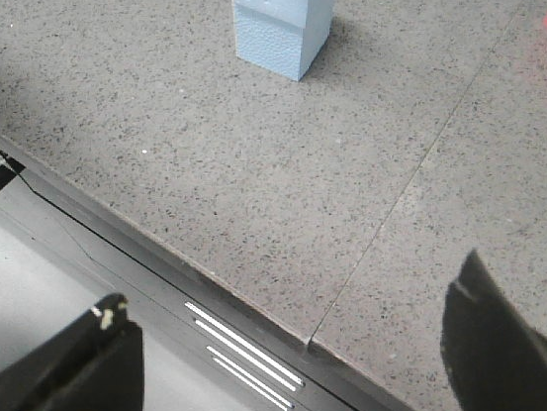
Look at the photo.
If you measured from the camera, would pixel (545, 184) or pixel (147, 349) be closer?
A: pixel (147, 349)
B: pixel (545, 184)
B: pixel (545, 184)
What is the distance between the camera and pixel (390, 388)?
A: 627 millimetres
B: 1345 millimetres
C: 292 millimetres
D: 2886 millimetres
C: 292 millimetres
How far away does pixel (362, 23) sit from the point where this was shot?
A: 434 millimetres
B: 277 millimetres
A: 434 millimetres
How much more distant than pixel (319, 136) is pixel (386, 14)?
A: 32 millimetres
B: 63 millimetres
B: 63 millimetres
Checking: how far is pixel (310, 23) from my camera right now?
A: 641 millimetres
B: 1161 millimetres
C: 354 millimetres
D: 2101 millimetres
C: 354 millimetres
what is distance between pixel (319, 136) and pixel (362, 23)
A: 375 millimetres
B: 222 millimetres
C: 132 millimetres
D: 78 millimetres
C: 132 millimetres
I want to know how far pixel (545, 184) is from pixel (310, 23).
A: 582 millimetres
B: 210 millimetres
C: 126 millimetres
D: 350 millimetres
B: 210 millimetres
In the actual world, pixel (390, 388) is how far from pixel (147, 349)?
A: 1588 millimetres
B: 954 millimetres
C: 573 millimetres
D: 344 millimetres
B: 954 millimetres
